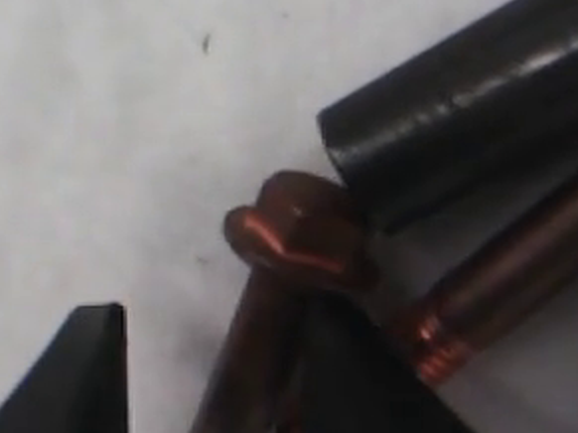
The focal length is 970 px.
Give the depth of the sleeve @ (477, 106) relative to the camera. The sleeve @ (477, 106) sits about 4.4 inches away.
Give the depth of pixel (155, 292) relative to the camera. Pixel (155, 292) sits about 5.4 inches away.
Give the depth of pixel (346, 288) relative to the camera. Pixel (346, 288) sits about 4.8 inches away.
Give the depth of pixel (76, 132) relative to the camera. Pixel (76, 132) sits about 5.3 inches away.
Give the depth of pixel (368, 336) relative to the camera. Pixel (368, 336) sits about 4.2 inches away.
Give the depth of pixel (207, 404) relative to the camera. Pixel (207, 404) sits about 5.1 inches away.
